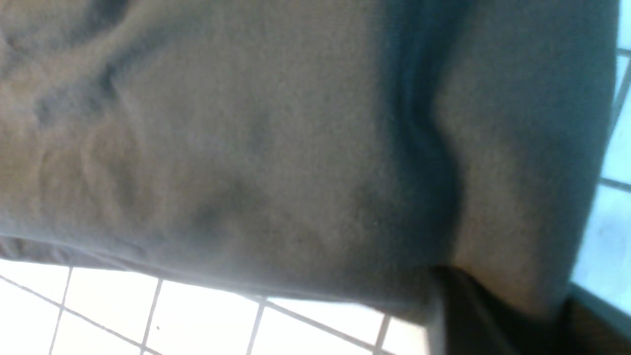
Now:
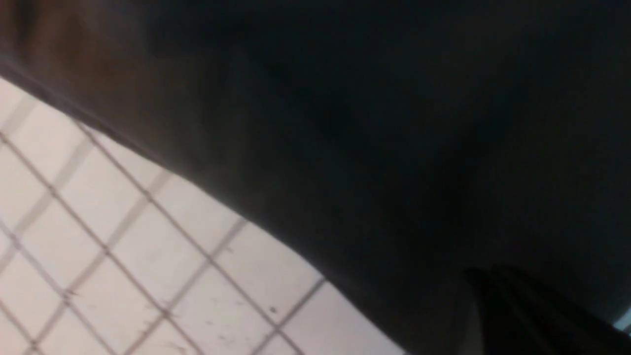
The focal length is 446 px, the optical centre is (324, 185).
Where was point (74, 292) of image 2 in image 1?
out of view
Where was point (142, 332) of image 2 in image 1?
out of view
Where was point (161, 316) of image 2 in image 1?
out of view
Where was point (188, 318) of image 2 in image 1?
out of view
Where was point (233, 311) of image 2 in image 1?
out of view
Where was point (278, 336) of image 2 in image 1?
out of view
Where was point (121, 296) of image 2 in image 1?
out of view
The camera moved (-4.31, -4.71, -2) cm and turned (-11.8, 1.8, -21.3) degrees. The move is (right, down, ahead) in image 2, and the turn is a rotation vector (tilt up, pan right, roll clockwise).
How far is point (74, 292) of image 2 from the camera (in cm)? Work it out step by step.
In image 1: out of view, so can't triangulate
Estimated depth ≈ 24.2 cm
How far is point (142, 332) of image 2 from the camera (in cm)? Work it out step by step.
In image 1: out of view, so can't triangulate
Estimated depth ≈ 22.9 cm
